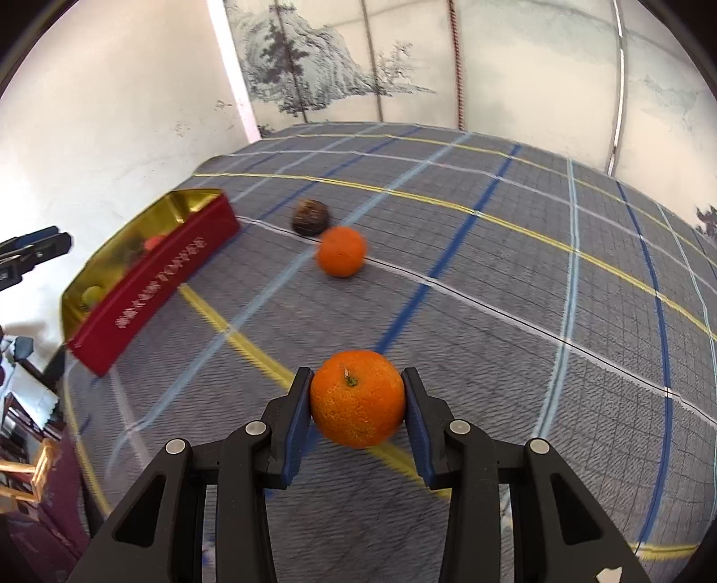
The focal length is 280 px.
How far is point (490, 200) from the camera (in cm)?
25.6
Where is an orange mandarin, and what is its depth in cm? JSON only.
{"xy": [358, 399], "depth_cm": 9.6}
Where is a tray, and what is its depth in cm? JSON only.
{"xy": [158, 278], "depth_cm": 21.2}
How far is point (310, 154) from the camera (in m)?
0.437
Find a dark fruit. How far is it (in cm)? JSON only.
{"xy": [310, 216], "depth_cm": 23.7}
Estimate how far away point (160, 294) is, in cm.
21.9
